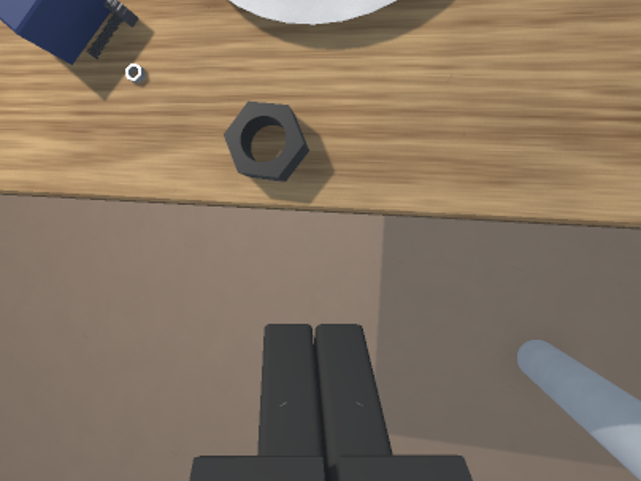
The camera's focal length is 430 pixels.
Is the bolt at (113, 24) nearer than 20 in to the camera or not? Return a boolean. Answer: true
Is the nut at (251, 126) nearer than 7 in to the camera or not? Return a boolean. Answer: false
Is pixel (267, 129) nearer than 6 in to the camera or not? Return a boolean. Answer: false
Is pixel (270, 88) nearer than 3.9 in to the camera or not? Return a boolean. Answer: false
